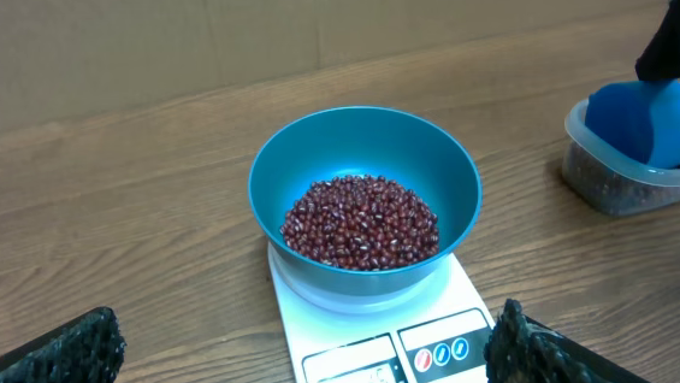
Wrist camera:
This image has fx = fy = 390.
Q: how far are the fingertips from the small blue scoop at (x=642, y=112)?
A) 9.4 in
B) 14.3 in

B

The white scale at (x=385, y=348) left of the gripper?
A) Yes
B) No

B

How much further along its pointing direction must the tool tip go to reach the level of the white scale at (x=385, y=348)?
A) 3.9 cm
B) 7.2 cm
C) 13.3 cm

C

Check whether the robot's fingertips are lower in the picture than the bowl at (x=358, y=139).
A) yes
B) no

A

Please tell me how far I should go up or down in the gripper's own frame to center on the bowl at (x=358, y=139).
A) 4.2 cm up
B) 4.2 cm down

B

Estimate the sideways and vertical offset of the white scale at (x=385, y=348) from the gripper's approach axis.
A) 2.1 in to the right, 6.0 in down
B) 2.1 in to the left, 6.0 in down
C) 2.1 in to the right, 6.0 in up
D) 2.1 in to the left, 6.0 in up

A

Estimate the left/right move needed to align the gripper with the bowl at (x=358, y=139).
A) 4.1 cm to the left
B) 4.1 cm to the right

B

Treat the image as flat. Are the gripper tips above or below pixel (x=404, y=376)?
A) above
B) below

A

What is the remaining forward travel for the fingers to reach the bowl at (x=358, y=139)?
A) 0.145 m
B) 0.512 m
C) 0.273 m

C

